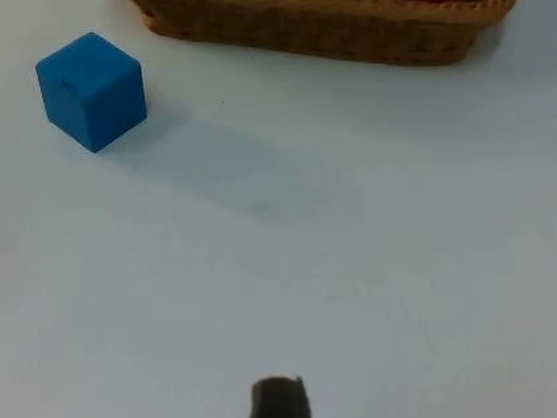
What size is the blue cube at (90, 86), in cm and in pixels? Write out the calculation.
Real size ≈ 6.7 cm
Edge pixels: (65, 48), (122, 133)
Size in the image = √((122 − 65)² + (133 − 48)²) = 102 px
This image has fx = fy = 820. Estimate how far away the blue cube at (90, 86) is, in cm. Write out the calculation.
Distance from the camera = focal length × real size ÷ size in the image = 820 × 6.7 ÷ 102 = 53.9 cm
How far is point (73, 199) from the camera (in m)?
0.523
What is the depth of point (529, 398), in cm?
42.6
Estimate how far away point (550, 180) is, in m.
0.525
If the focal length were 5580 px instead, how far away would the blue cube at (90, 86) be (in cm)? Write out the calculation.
Distance from the camera = focal length × real size ÷ size in the image = 5580 × 6.7 ÷ 102 = 366.5 cm
